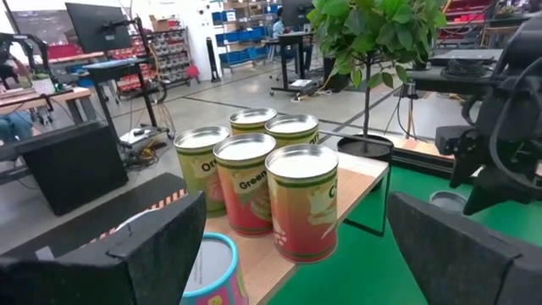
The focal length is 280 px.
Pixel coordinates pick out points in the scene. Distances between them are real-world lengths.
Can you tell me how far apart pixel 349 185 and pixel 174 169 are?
247.0 centimetres

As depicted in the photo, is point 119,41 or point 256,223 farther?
point 119,41

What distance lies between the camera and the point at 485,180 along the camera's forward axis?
0.377 meters

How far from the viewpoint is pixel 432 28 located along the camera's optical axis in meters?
0.419

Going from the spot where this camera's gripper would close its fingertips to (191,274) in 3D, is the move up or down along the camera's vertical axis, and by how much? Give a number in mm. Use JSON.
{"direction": "down", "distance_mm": 69}

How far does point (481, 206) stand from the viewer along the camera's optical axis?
41.0 cm

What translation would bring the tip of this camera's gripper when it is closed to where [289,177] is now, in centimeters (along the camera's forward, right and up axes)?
(11.8, 0.3, 0.1)

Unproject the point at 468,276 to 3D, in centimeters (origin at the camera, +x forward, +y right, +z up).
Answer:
(6.8, 4.9, -3.1)

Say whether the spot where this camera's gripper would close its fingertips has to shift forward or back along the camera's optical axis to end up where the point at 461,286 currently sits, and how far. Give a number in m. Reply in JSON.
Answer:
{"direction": "back", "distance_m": 0.039}

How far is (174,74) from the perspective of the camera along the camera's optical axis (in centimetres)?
558.2

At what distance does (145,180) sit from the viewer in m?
2.459

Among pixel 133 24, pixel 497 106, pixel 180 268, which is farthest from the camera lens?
pixel 133 24

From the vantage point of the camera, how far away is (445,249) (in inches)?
2.98

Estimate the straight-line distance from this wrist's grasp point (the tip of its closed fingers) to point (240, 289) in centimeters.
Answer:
13.8

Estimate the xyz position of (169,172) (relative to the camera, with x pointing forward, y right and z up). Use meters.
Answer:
(2.568, -0.971, -0.162)

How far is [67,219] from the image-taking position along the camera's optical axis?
2.038 metres

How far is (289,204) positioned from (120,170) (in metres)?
2.527

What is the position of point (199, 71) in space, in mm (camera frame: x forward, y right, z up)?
(5871, -1586, 1789)

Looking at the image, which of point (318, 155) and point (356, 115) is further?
point (356, 115)

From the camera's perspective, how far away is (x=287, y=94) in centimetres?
460.8

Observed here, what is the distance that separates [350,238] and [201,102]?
4441 mm

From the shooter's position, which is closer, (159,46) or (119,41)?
(119,41)

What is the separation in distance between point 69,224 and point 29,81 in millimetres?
1274

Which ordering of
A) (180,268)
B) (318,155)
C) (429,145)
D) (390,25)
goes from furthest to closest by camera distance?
(429,145), (390,25), (318,155), (180,268)

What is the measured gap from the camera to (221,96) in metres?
4.874

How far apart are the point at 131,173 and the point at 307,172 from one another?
277.2 cm

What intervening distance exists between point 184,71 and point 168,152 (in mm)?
3314
